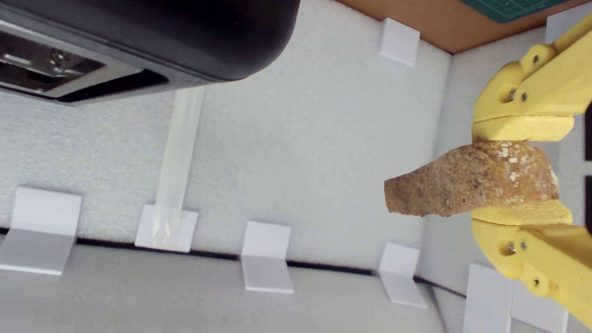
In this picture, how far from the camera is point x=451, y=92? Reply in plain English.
About 65.7 centimeters from the camera.

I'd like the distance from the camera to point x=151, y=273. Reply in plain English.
Its depth is about 47.0 centimeters.

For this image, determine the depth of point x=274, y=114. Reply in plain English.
Depth: 53.8 centimeters.

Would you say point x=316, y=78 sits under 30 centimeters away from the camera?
no

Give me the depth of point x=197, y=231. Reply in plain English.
51.6 centimeters.

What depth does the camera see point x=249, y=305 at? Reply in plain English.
Depth: 48.6 centimeters.

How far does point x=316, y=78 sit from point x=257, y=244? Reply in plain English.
I'd say 28.5 centimeters.

